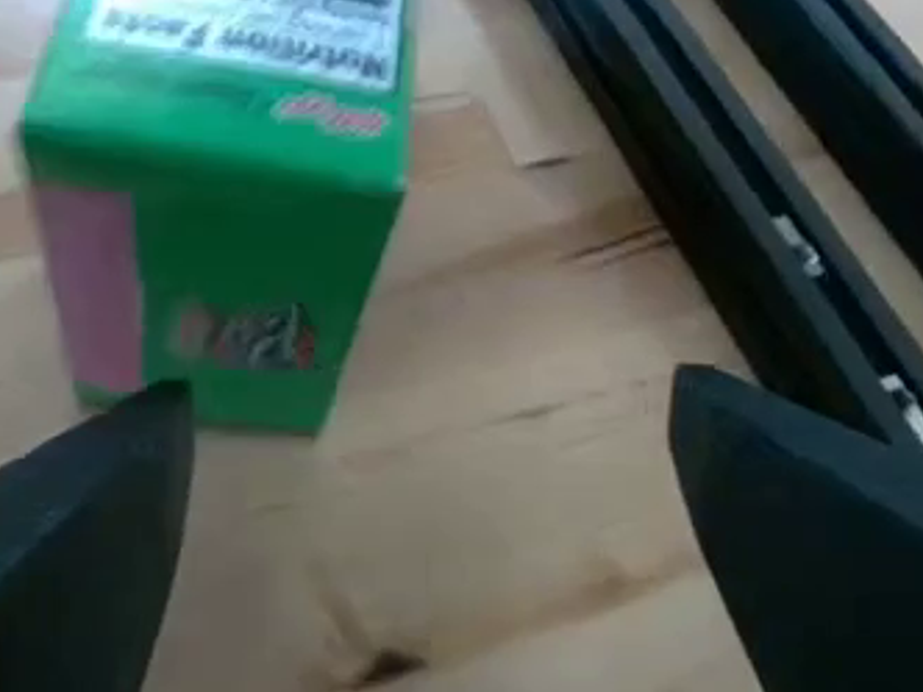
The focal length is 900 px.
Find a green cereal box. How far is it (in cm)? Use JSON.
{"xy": [215, 118], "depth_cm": 10.0}
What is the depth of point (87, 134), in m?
0.10
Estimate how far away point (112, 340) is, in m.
0.13
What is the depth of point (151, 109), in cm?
9.9
